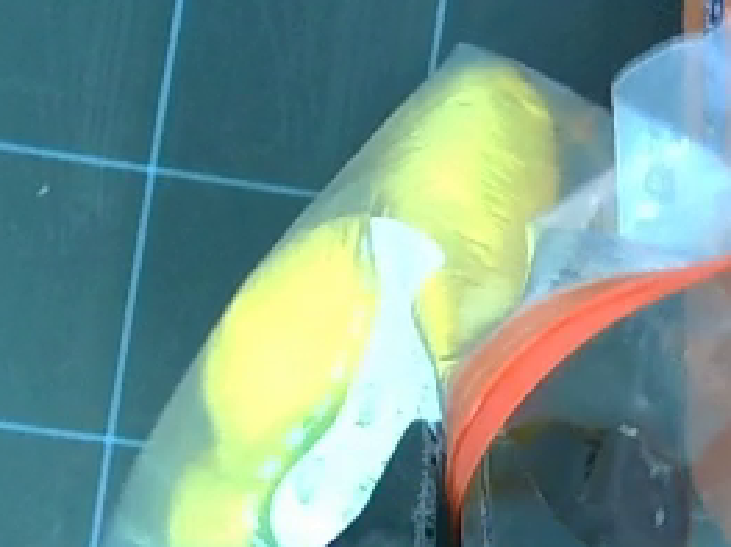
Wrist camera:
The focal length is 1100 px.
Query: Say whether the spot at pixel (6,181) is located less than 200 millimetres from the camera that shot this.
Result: No.
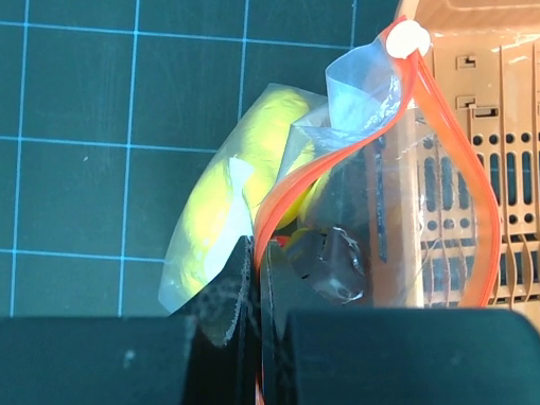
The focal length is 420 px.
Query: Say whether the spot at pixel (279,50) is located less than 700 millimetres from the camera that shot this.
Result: Yes.
